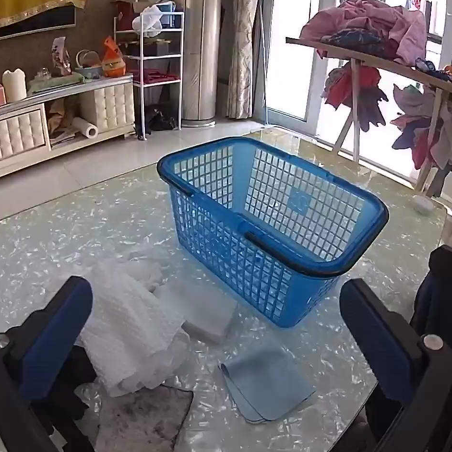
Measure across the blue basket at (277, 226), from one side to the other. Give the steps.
Real size: about 18.1 cm
Edges: (208, 268), (302, 159)
Size in the image = sqrt((302 - 208)^2 + (268 - 159)^2) = 144 px
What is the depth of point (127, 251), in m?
0.379
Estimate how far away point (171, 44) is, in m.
1.568
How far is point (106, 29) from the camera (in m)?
1.527
